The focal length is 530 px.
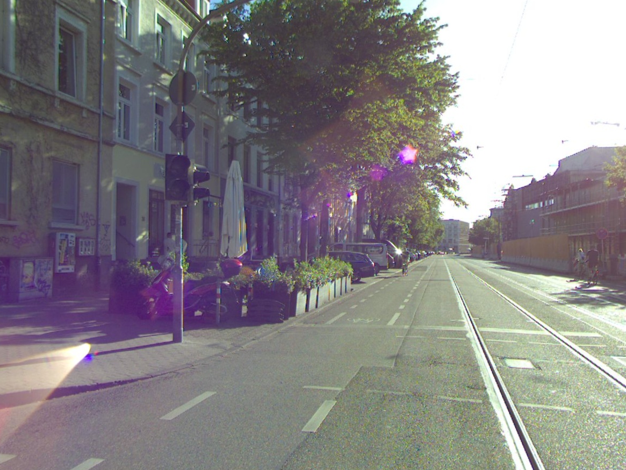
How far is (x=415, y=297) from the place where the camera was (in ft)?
56.1

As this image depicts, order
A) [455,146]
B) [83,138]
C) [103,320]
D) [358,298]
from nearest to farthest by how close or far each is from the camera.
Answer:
[103,320] < [83,138] < [358,298] < [455,146]

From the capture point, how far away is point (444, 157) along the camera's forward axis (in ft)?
151

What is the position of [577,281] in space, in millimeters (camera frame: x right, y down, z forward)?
(12327, 2096, 25790)

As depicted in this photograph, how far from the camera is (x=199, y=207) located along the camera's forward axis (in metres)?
22.6

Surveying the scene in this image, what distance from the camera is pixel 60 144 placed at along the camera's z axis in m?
13.9

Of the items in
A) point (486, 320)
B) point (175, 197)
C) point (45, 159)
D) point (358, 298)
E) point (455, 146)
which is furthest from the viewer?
point (455, 146)

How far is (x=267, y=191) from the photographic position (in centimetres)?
3063

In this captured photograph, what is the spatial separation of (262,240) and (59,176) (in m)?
17.4

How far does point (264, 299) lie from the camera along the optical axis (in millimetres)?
11753

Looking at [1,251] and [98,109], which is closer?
[1,251]

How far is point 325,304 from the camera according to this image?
15.6m

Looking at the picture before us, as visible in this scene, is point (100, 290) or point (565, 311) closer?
point (565, 311)

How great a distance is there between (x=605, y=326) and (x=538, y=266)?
129ft

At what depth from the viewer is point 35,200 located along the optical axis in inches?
513

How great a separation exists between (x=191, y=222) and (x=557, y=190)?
59.3 m

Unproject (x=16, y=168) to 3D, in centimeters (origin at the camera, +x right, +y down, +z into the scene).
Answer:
(-725, -156, 1242)

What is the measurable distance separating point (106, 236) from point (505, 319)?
1143cm

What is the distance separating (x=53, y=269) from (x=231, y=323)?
5.74 meters

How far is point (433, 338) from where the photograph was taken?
9.34 m

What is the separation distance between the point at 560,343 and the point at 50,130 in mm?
12644

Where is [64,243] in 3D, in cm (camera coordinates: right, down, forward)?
(-661, 23, 1362)

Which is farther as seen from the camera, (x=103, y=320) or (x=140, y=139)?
(x=140, y=139)
